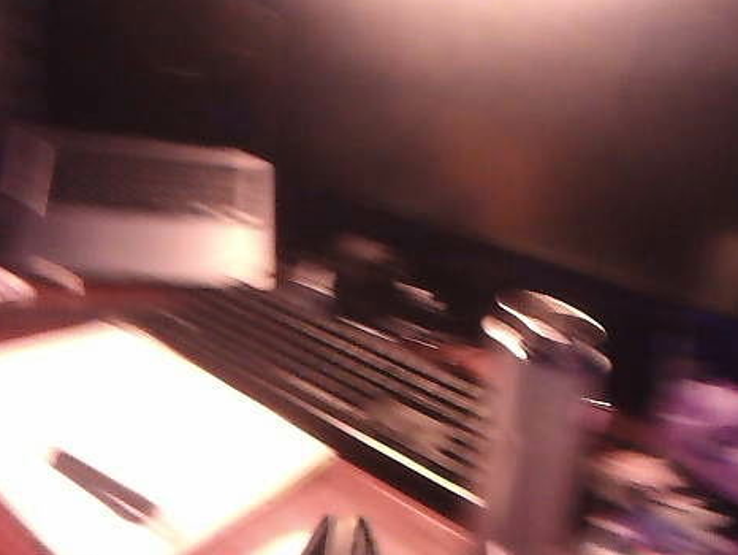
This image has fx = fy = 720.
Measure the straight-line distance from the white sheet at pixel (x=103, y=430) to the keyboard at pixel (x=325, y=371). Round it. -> The real-world distance between the white sheet at pixel (x=103, y=430) and the keyboard at pixel (x=325, y=371) is approximately 21 centimetres.
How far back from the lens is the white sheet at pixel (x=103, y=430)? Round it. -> The white sheet at pixel (x=103, y=430) has a depth from the camera of 63 centimetres.
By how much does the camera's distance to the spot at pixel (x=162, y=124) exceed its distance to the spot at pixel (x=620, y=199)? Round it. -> The distance from the camera to the spot at pixel (x=162, y=124) exceeds that to the spot at pixel (x=620, y=199) by 30 centimetres.
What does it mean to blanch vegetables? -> Boil briefly, then cool in iced water
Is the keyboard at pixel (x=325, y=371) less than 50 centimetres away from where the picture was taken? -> No
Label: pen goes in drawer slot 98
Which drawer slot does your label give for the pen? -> Slot 98
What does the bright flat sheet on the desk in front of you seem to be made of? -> Paper
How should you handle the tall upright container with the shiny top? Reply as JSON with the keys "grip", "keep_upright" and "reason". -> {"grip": "firmly around the sides", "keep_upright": true, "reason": "it could tip over or spill if it holds liquid"}
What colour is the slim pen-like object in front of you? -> Dark, nearly black
